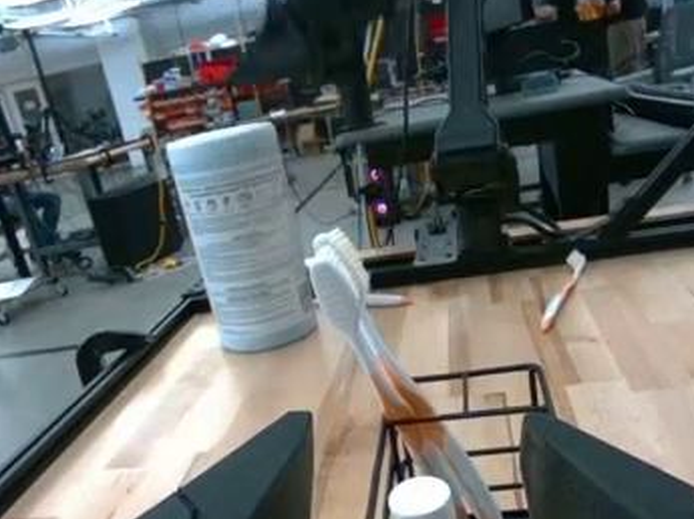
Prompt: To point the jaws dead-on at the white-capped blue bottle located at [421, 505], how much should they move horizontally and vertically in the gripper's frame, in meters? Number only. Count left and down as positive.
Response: -0.013, 0.088

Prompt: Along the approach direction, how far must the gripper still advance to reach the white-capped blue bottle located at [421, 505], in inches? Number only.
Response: 4.1

